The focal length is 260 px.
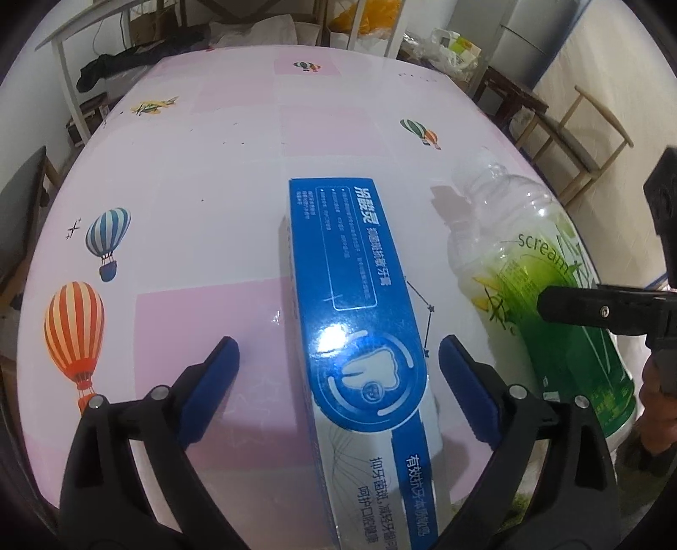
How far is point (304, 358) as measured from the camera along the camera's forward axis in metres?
0.087

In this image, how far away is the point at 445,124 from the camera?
26.2 cm

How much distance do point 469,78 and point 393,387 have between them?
1.738 metres

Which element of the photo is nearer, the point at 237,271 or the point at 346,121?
the point at 237,271

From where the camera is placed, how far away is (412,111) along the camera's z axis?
0.858 ft

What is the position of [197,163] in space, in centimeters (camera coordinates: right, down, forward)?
(-10.9, -8.2, 16.6)

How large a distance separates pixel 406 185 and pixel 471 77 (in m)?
1.628

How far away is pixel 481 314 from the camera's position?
14.5 centimetres

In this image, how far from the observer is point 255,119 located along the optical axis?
0.669 ft

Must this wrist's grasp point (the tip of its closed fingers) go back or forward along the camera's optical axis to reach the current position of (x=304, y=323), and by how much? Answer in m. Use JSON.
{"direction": "back", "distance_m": 0.039}

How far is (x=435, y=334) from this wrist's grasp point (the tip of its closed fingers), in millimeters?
53

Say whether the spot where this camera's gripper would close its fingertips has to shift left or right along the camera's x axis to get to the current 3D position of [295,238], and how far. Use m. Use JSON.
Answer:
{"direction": "left", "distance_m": 0.019}

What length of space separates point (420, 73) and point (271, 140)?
1.233 feet

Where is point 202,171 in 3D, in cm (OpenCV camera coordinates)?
(-10.1, -7.3, 16.3)

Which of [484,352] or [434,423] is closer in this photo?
[434,423]

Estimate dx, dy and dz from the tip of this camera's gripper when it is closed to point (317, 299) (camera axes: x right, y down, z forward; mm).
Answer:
(-8, -24, -33)

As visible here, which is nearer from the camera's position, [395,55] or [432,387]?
[432,387]

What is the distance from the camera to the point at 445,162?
0.216 m

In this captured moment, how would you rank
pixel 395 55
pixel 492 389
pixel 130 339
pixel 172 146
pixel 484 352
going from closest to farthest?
pixel 492 389 → pixel 130 339 → pixel 484 352 → pixel 172 146 → pixel 395 55

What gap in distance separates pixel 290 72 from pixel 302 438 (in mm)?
393

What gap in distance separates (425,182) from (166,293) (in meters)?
0.198

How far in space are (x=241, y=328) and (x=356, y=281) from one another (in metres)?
0.062

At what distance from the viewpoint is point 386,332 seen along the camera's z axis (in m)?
0.095

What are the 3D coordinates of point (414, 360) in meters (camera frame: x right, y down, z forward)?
(0.028, 0.034, 0.091)

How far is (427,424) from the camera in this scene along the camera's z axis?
0.079 metres

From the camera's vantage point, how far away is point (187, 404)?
0.061 metres

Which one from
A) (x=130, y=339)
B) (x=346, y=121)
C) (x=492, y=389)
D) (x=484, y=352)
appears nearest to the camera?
(x=492, y=389)
